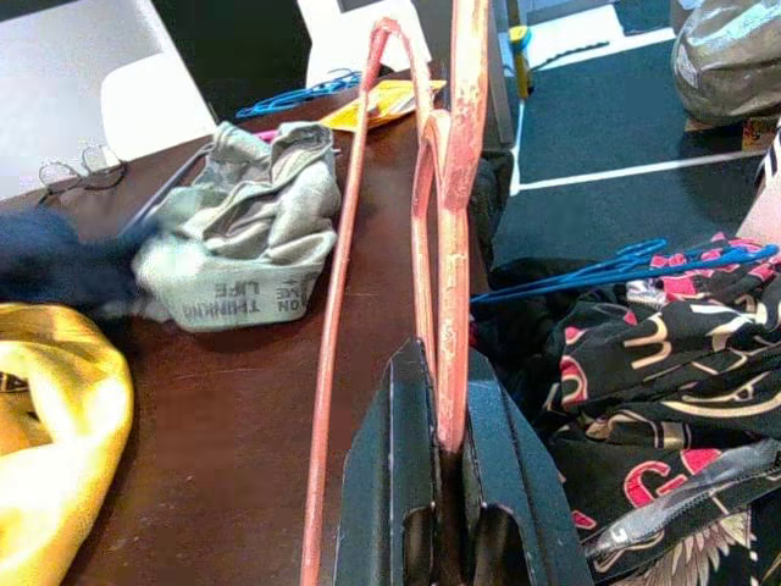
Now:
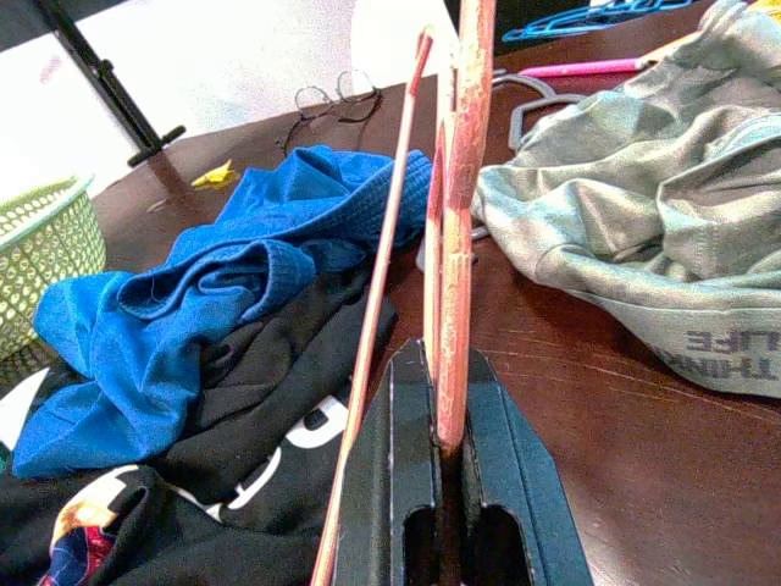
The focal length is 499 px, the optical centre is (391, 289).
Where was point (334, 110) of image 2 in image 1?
[84, 182]
